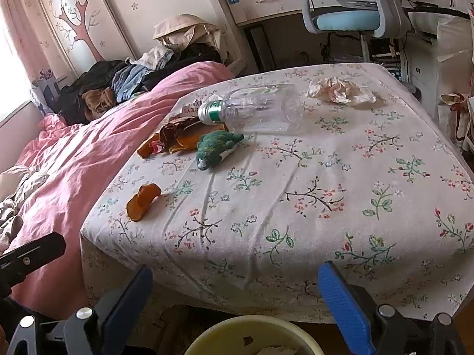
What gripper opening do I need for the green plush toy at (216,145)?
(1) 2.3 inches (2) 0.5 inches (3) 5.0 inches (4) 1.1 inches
1

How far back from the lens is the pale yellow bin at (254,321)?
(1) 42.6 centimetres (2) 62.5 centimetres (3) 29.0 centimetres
3

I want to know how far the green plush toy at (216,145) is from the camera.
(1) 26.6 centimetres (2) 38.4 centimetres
1

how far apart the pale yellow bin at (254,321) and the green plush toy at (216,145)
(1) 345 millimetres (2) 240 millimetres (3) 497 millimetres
2

